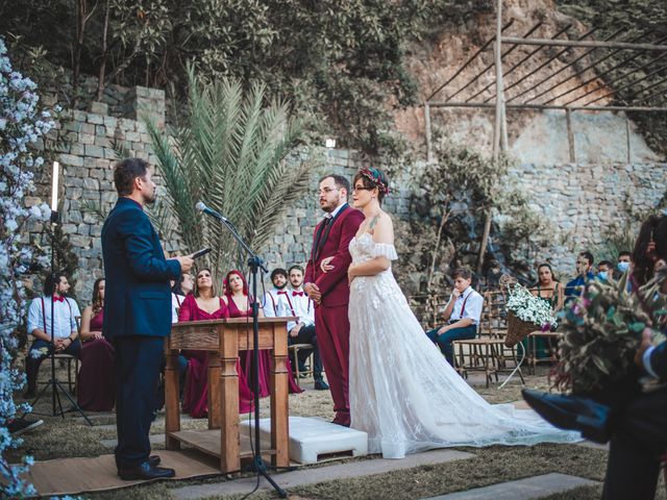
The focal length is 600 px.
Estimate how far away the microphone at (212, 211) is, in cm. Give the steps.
Edges: (196, 203), (225, 222)
Actual size parallel to the image plane ≈ 18.4 cm
Size in pixels = √((225 − 196)² + (222 − 203)²) = 35 px
Depth = focal length × actual size ÷ size in pixels = 600 × 18.4 ÷ 35 = 315.4 cm
